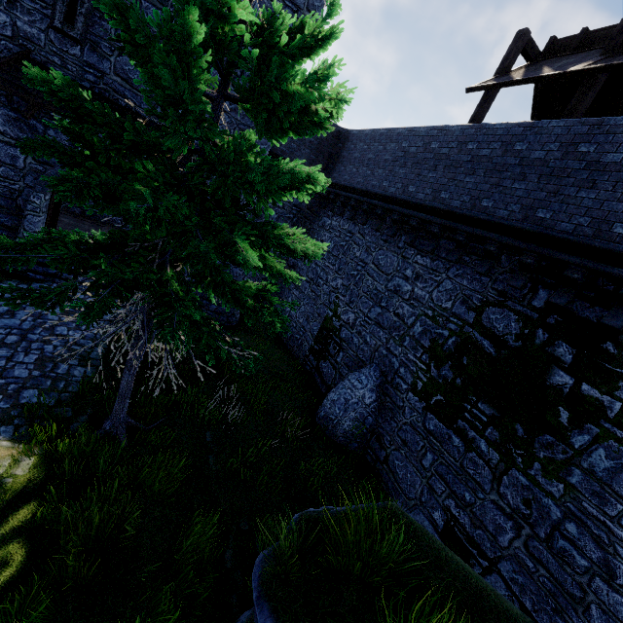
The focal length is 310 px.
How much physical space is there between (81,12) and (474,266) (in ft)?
43.0

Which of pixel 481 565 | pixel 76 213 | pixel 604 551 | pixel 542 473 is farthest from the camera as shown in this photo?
pixel 76 213

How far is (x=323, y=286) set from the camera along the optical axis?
48.0 ft

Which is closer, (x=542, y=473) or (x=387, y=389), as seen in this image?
(x=542, y=473)

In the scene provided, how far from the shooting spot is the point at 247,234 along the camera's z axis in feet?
14.2

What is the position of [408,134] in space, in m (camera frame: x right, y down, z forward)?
(3.57, -6.51, 11.48)

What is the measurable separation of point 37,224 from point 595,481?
53.3ft

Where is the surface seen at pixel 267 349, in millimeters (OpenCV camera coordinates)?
(-1913, 1661, 13453)

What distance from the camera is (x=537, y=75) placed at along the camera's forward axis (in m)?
7.97

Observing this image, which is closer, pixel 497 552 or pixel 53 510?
pixel 53 510

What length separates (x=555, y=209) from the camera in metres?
6.90

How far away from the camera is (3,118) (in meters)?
9.10

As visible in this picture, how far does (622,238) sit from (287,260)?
14.1 m

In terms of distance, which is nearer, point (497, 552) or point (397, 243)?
point (497, 552)

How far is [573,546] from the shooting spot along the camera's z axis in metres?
5.79

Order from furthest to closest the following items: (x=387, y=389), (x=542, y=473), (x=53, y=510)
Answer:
1. (x=387, y=389)
2. (x=542, y=473)
3. (x=53, y=510)

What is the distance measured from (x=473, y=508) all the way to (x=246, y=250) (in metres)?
7.86

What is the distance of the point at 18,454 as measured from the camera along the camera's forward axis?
543 centimetres

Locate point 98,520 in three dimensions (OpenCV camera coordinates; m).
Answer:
(-3.28, 3.22, 4.81)

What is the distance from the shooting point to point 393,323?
10.6 meters

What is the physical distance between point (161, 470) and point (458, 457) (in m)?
6.88

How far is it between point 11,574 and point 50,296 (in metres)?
3.62

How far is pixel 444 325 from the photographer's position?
902cm
